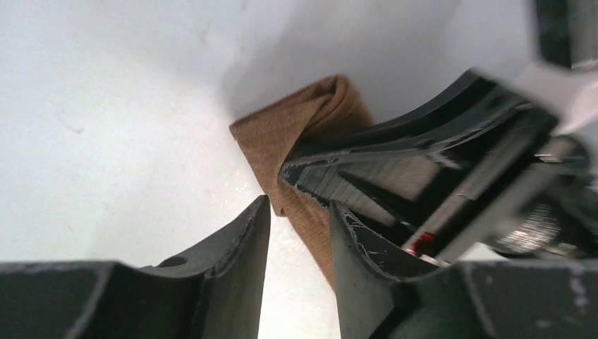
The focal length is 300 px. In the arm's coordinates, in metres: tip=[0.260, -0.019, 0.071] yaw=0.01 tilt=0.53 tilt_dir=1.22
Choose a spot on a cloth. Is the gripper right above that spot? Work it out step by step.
Cloth: at (320, 113)
Spot straight below the gripper: (288, 185)
Gap right in the image: about 0.022 m
Gap up in the image: about 0.037 m
Image right, in the arm's axes = (cos(yaw), sin(yaw)) = (cos(0.01), sin(0.01)) = (1.000, 0.010)
Image up, in the arm's axes = (-sin(yaw), cos(yaw)) = (-0.010, 1.000)
Move = gap right * image right + gap up * image up = 0.022 * (1.000, 0.010) + 0.037 * (-0.010, 1.000) = (0.022, 0.037) m
Goal = tip + move = (0.260, -0.019) + (0.022, 0.037) = (0.282, 0.018) m
Length of the move = sqrt(0.022^2 + 0.037^2) = 0.043 m
Lined up (within 0.02 m)? 0.043 >= 0.02, so no
